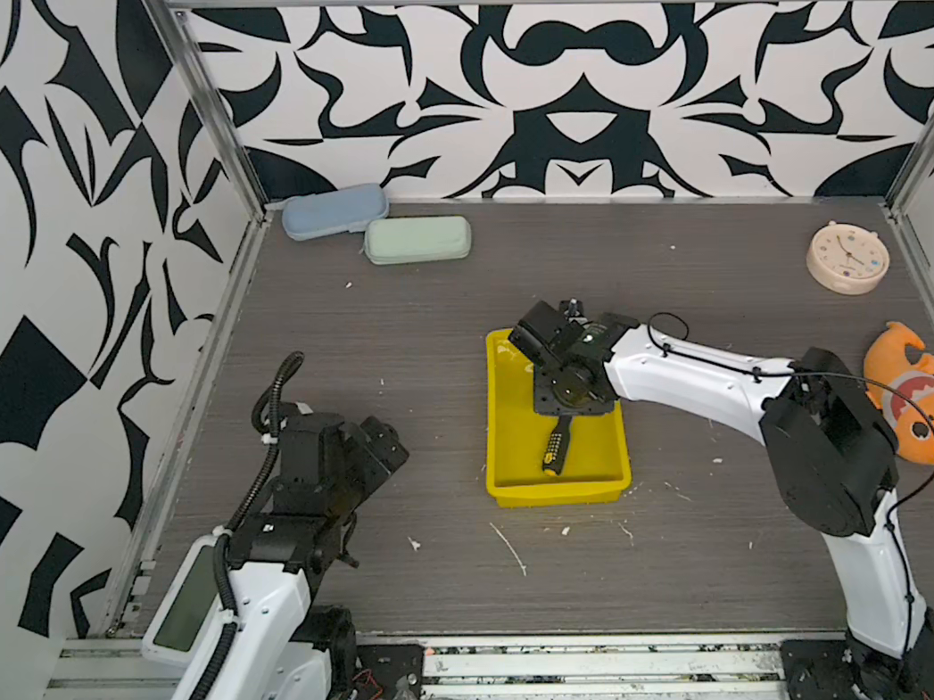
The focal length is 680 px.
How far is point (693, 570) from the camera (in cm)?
83.5
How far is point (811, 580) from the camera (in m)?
0.827
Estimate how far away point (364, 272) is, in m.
1.138
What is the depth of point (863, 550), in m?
0.564
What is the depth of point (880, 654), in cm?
64.8
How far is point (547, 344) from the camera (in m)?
0.746
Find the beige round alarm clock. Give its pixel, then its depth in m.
(846, 259), 1.122 m
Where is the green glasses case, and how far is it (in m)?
(426, 236), 1.145 m
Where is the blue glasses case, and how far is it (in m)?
(303, 218), 1.181 m
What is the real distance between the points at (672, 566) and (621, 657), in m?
0.120
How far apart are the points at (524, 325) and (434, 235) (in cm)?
43.8
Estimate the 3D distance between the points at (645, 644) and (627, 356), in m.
0.379
